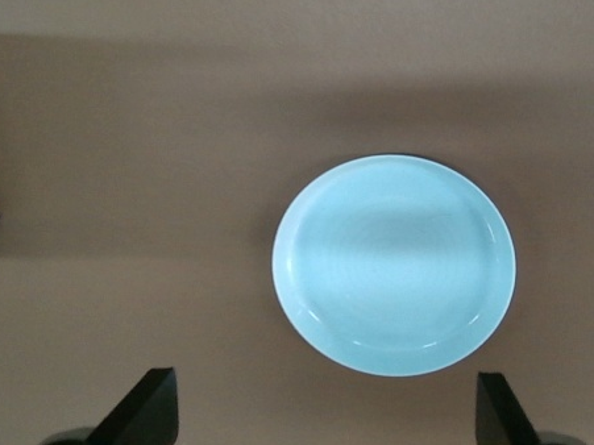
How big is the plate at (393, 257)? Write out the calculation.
True span ≈ 18.7 cm
Edges: (273, 265), (514, 265)
Span in the image = 514 - 273 = 241 px
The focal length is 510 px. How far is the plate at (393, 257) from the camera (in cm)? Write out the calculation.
Depth = focal length * true span / span in the image = 510 * 18.7 / 241 = 39.6 cm
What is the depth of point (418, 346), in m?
0.422
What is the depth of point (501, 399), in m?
0.129
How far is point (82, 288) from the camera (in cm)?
43.9
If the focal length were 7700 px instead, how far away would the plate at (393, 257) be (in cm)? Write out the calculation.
Depth = focal length * true span / span in the image = 7700 * 18.7 / 241 = 597.5 cm
